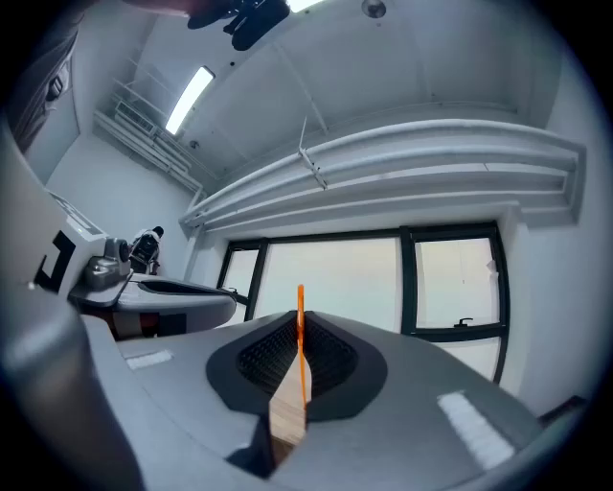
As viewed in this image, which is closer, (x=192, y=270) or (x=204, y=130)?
(x=204, y=130)

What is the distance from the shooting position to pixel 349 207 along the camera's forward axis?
115.4cm

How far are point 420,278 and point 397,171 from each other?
2.713 ft

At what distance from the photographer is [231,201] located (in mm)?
1565

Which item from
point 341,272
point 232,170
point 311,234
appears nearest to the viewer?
point 341,272

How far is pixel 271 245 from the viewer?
6.195ft

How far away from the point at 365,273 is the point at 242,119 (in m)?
2.487

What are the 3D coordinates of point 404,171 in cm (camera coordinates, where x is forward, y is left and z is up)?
(87.8, -71.5, 53.2)

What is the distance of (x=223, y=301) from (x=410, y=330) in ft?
4.006

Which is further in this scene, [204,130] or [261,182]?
[204,130]

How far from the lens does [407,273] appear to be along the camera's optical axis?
3.188 feet

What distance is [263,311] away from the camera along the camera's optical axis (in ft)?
5.159

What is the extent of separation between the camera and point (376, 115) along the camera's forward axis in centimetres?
124.0

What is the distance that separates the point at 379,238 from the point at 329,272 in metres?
0.571

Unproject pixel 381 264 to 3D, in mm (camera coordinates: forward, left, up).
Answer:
(1168, -648, -177)

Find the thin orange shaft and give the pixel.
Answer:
[301,336]

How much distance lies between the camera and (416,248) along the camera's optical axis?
40.86 inches

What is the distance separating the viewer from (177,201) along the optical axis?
2.179m
